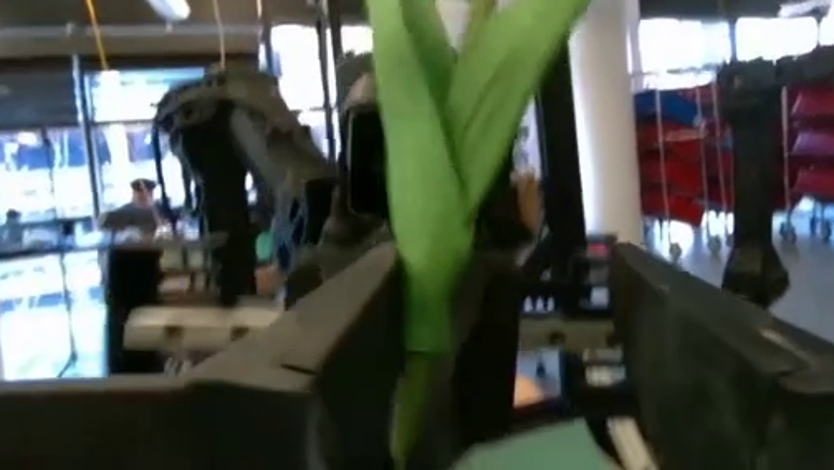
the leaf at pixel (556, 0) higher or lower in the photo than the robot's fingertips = Higher
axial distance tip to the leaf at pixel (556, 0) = 8 mm
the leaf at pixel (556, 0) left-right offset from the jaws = 8 mm right
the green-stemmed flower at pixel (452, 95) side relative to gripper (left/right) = Left
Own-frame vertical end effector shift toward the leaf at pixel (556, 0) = Up
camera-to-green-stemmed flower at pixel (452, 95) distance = 102 mm
